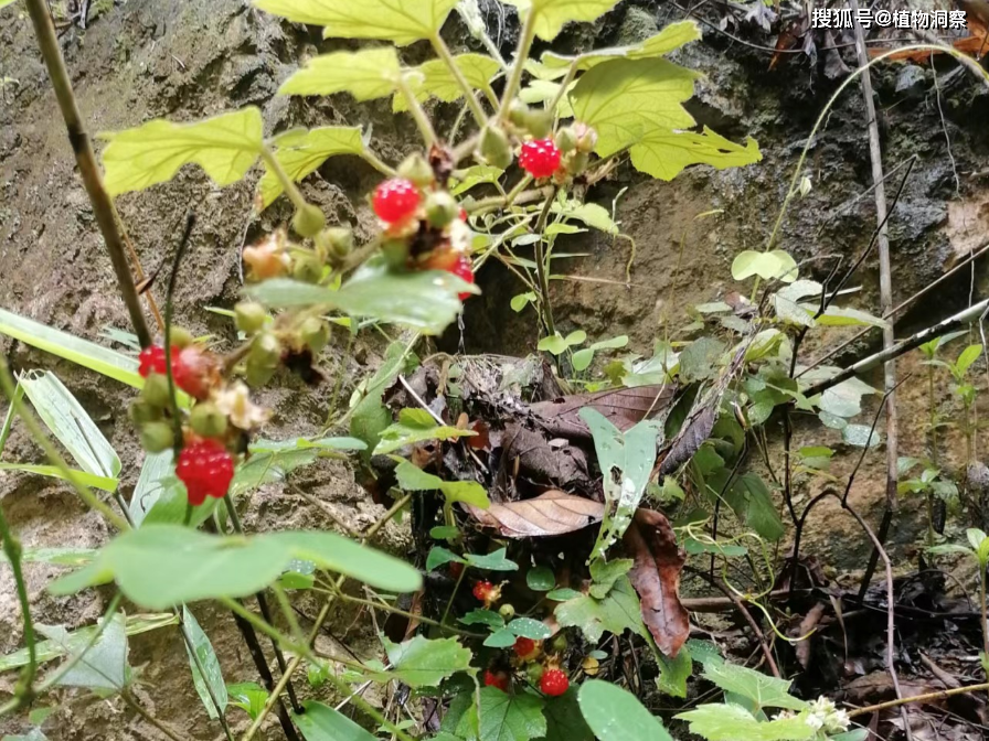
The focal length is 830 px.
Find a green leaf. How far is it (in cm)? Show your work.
Pixel: (225, 565)
Edge pixels: (50, 588), (417, 571)
Span in the image = √((417 − 50)² + (588 − 571)²) = 367 px
Actual span ≈ 6.2 cm
Depth = focal length × actual span / span in the image = 830 × 6.2 / 367 = 14.0 cm
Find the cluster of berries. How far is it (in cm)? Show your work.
Pixel: (203, 417)
Edge pixels: (172, 331), (221, 496)
Span in the image = √((221 − 172)² + (496 − 331)²) = 172 px
Actual span ≈ 3.8 cm
Depth = focal length × actual span / span in the image = 830 × 3.8 / 172 = 18.3 cm
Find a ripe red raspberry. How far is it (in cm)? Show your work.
Pixel: (204, 470)
Edge pixels: (198, 505), (209, 440)
Span in the image = √((209 − 198)² + (505 − 440)²) = 66 px
Actual span ≈ 1.4 cm
Depth = focal length × actual span / span in the image = 830 × 1.4 / 66 = 17.6 cm
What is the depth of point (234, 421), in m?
0.184
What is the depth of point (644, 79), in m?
0.258
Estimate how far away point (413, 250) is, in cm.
18.3
